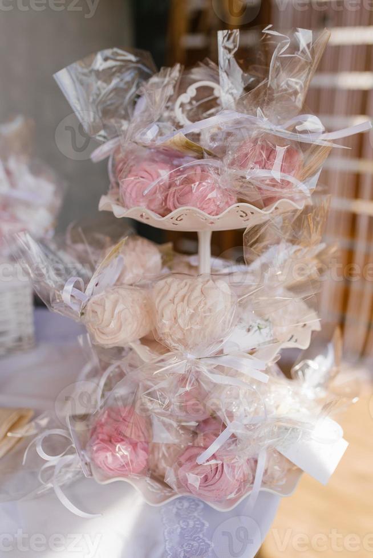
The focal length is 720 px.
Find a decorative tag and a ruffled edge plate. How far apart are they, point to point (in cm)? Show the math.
Decorative tag: at (317, 450), depth ≈ 70.3 cm
Ruffled edge plate: at (169, 494), depth ≈ 68.9 cm
Offset across the image ≈ 15.1 cm
Depth offset = 70.3 - 68.9 = 1.4 cm
Distance = √(offset across the image² + depth offset²) = √(15.1² + 1.4²) = 15.2 cm
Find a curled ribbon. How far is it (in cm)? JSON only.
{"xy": [57, 468], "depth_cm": 71.0}
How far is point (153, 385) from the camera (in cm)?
67.8
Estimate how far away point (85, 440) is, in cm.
72.0
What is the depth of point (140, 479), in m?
0.695
